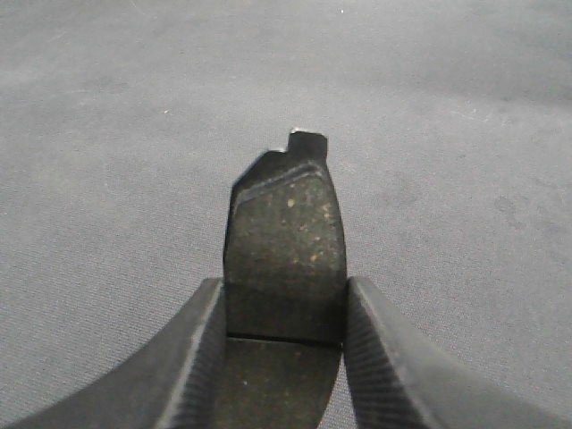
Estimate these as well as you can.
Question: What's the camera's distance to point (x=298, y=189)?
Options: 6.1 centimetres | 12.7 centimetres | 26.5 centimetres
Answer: 12.7 centimetres

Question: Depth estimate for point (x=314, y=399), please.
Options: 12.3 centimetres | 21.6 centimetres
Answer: 12.3 centimetres

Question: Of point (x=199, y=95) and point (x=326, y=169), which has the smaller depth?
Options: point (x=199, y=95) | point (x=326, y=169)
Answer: point (x=326, y=169)

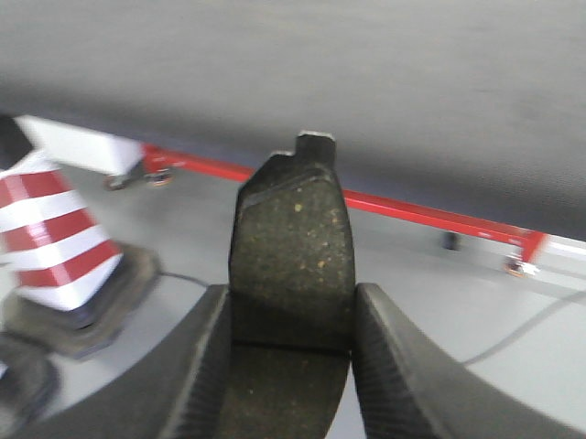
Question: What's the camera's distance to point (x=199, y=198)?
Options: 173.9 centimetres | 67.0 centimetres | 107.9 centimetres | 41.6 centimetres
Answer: 173.9 centimetres

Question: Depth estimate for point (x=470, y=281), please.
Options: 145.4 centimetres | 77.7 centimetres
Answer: 145.4 centimetres

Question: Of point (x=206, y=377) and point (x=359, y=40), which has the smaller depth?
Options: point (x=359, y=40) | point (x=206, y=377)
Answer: point (x=206, y=377)

